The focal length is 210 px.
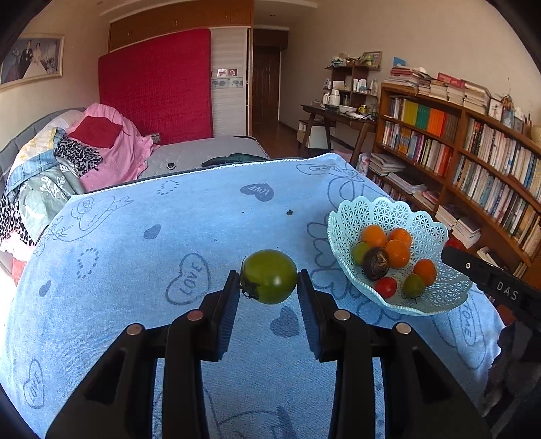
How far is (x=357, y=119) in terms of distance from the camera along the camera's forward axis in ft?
4.87

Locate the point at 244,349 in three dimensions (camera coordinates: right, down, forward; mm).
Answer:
(-23, 124, 175)

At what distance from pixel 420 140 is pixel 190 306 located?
1.68 meters

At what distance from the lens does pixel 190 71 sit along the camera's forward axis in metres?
2.15

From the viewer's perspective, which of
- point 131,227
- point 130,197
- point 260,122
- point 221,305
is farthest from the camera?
point 260,122

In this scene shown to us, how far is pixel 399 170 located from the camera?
58.59 inches

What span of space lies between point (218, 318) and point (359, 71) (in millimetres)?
2478

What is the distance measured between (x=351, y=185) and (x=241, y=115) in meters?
3.14

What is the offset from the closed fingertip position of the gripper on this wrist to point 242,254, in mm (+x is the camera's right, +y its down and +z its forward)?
(-34, 7, 149)

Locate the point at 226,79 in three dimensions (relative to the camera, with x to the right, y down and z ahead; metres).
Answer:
(-0.656, -2.235, 2.636)

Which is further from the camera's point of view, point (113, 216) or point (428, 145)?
point (428, 145)

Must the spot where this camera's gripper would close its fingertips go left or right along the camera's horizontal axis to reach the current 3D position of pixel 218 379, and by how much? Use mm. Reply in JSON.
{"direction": "left", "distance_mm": 46}

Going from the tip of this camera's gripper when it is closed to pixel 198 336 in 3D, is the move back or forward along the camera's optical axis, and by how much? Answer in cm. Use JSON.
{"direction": "back", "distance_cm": 6.1}

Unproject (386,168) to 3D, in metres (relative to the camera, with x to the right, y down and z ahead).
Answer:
(0.973, -0.448, 1.479)

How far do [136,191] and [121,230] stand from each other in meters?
0.15

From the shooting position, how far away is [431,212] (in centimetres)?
111.2

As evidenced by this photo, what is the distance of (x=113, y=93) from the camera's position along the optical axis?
1962 mm

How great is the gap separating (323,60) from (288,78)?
1720 millimetres

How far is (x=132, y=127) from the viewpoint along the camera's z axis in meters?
1.58

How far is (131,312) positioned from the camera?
190mm

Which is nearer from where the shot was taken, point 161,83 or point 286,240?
point 286,240

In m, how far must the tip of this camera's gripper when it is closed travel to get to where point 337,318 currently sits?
0.06

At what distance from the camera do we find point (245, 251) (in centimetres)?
28.3

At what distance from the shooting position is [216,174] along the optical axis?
0.48 m

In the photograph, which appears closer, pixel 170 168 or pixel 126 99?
pixel 170 168

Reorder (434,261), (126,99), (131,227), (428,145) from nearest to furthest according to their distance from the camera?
(434,261), (131,227), (428,145), (126,99)

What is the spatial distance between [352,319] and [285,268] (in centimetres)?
5.2
